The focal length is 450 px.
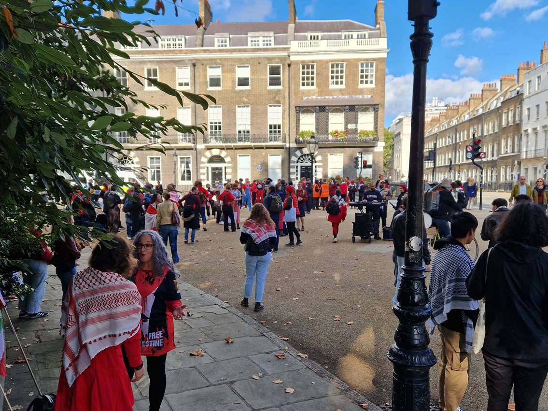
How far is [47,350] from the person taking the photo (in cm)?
544

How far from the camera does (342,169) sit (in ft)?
133

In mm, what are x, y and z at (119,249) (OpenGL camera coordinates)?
(-1008, -289, -3001)

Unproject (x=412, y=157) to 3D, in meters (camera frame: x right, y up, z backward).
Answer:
(0.97, 0.34, -3.14)

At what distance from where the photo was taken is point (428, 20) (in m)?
3.15

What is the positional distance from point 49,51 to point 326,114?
131 ft

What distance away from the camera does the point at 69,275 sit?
6.44m

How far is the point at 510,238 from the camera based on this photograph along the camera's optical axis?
307cm

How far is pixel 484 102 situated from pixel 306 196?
5159 cm

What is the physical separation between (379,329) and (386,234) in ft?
27.7

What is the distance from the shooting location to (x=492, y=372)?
10.2 feet

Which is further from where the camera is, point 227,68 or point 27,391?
point 227,68

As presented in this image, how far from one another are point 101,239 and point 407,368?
85.6 inches

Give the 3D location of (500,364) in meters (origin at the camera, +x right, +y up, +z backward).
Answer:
(1.58, -1.11, -3.08)

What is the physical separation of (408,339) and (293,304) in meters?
4.64

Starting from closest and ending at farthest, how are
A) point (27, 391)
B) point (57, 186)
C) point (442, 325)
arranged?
point (57, 186) < point (442, 325) < point (27, 391)

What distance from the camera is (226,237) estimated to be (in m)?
15.7

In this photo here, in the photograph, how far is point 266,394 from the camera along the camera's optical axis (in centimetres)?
428

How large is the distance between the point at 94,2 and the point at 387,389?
414cm

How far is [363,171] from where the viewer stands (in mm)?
39302

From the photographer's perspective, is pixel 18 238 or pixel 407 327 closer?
pixel 407 327

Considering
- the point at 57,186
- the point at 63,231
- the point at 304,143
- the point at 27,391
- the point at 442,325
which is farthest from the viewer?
the point at 304,143

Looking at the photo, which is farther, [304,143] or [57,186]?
[304,143]
